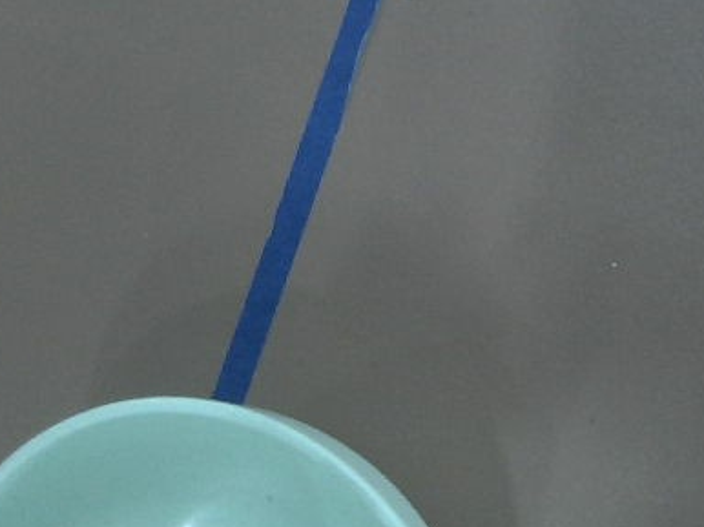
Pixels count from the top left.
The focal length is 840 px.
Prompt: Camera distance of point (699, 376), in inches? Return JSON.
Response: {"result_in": 8.0}

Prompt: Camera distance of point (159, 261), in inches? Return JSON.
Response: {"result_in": 10.0}

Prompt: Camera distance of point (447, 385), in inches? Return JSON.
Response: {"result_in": 8.8}

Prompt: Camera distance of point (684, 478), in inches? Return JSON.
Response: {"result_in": 8.0}

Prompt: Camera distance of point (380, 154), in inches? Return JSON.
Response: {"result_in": 9.2}

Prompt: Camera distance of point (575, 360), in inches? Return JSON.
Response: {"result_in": 8.4}

